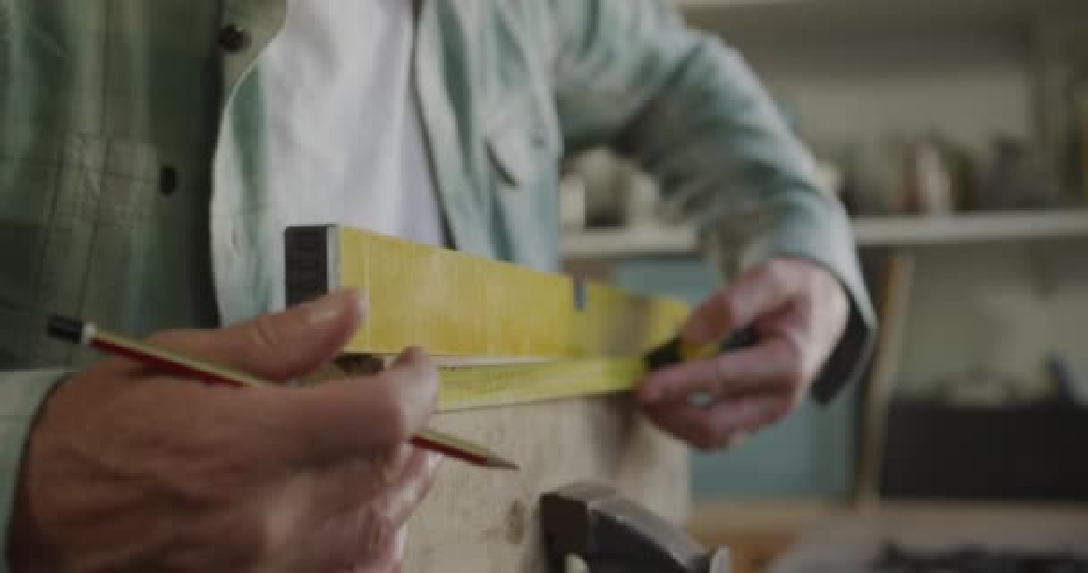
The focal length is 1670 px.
1. Checking: how far is the pencil seen at <238, 380> from my camera right now in mm? Roughly is fine.
584 millimeters
2. Quick question, how long is the pencil seen at <238, 380> in mm? Roughly is fine.
165 millimeters
